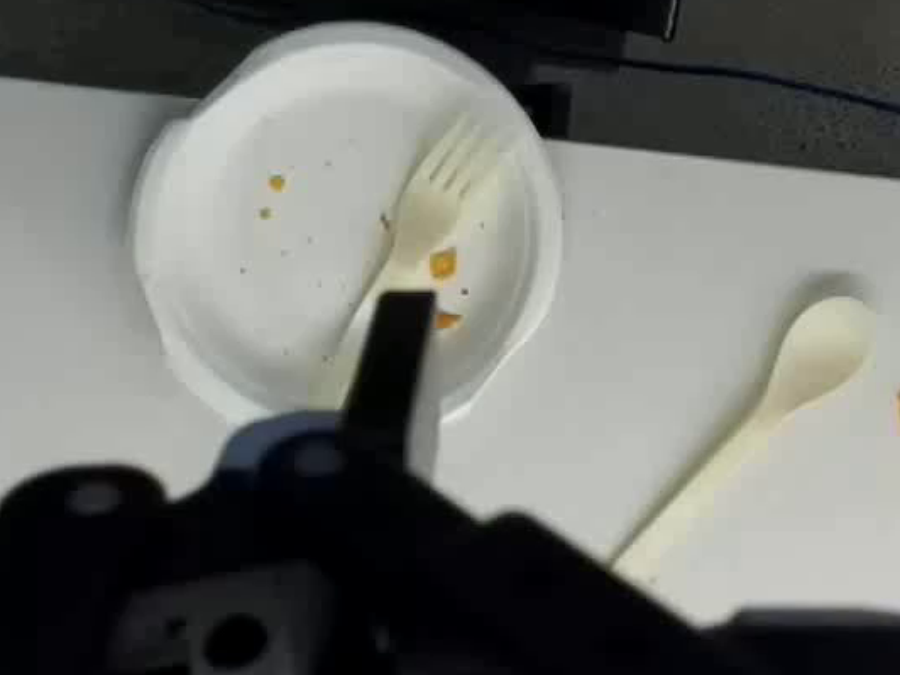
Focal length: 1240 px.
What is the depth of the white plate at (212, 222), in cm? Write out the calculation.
True size ≈ 15.1 cm
Opposite edges: (132, 225), (560, 217)
Size in pixels = √((560 - 132)² + (225 - 217)²) = 428 px
Distance from the camera = focal length × true size / size in pixels = 1240 × 15.1 / 428 = 43.7 cm
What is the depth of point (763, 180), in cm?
48.8
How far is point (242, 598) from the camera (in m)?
0.112
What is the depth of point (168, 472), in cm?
44.1
